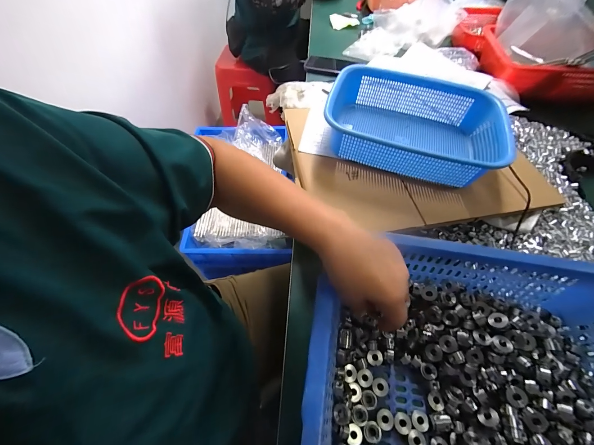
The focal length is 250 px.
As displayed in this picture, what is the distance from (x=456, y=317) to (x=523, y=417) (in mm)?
110

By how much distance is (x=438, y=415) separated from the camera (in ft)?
0.97

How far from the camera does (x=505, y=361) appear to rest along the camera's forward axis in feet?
0.98

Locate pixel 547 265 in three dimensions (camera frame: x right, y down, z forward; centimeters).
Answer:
(29.0, 5.0, 29.3)

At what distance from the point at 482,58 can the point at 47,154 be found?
3.168 ft

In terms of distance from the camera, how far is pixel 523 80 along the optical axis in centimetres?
59.4

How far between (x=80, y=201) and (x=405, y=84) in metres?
0.53

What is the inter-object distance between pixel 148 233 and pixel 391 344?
31.3cm

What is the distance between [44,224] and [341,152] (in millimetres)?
381

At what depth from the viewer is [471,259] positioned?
0.31 meters

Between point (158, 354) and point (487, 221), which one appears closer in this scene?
point (158, 354)

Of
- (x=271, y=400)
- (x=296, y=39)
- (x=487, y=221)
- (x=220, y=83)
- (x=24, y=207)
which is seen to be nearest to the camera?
(x=24, y=207)

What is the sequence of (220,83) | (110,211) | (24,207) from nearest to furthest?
(24,207), (110,211), (220,83)

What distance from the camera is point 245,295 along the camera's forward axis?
1.697 feet

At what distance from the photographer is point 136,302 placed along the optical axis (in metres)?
0.18

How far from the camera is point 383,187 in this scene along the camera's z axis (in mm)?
423

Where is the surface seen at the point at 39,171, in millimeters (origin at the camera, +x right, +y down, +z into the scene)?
(-149, -30, 147)

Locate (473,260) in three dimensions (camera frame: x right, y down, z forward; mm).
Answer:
(218, 46, 313)

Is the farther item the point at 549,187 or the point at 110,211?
the point at 549,187

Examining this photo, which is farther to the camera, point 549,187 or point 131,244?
point 549,187

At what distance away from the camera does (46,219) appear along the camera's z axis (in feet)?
0.48

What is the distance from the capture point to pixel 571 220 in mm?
427

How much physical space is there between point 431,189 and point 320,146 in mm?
203
